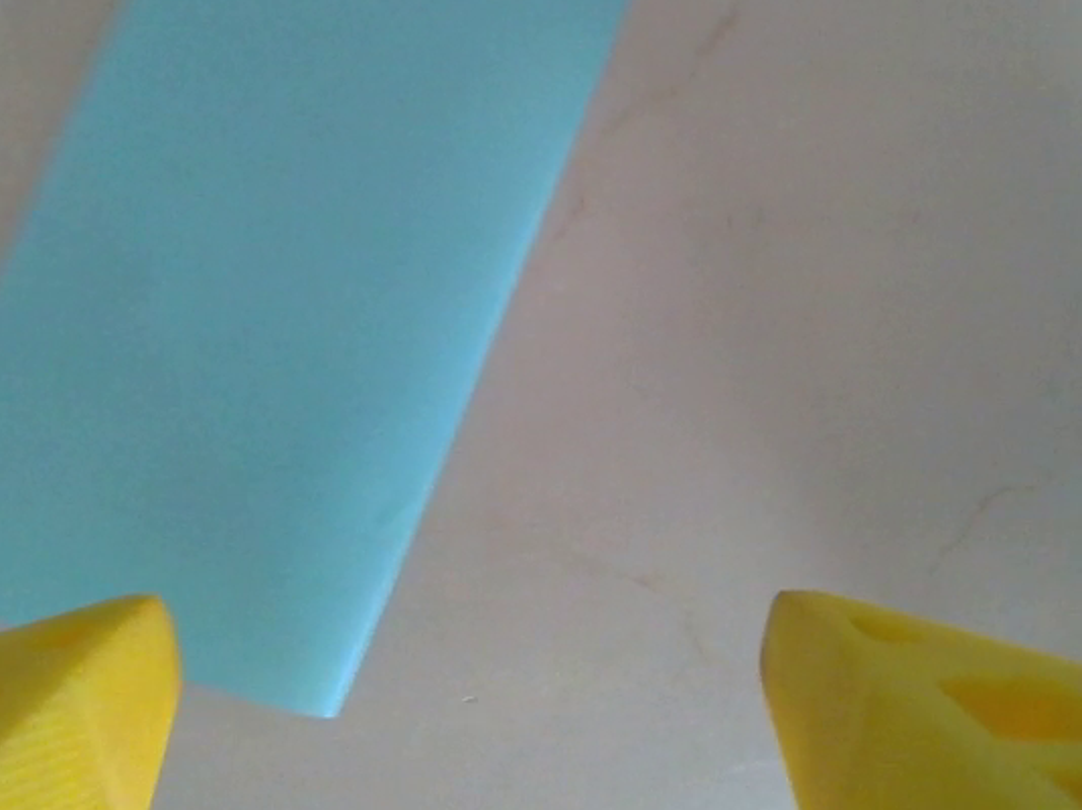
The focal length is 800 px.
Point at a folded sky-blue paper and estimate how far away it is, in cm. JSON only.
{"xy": [252, 260], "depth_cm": 17.0}
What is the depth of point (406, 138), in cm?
17.9
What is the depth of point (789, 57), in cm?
21.0
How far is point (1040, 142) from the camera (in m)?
0.241
